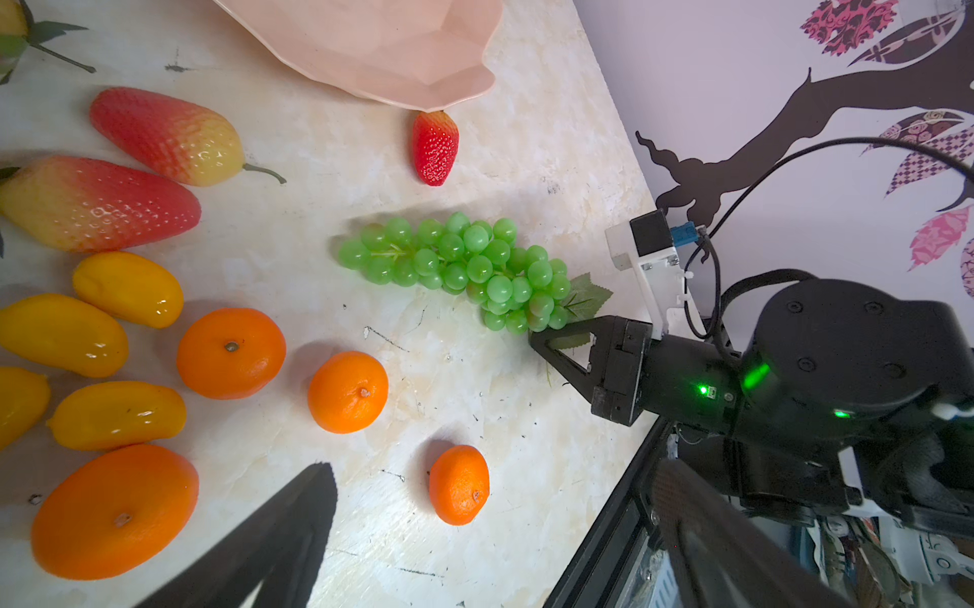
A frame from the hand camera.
the tangerine seen at (347, 392) physical width - 40 mm.
the strawberry seen at (434, 147) ↔ the tangerine seen at (347, 392) distance - 183 mm.
distance camera to the tangerine seen at (347, 392) - 183 mm.
